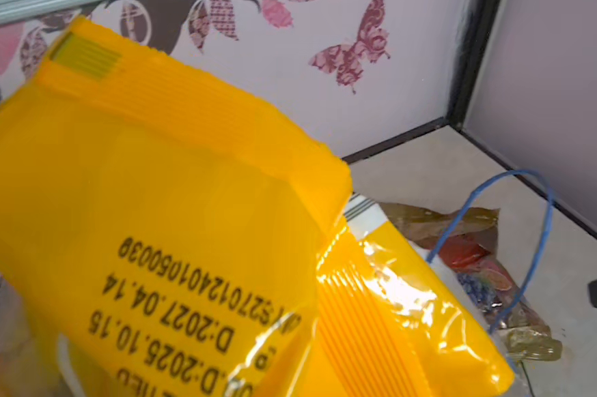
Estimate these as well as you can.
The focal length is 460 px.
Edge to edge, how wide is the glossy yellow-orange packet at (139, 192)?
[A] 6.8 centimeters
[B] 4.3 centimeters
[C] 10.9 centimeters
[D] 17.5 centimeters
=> A
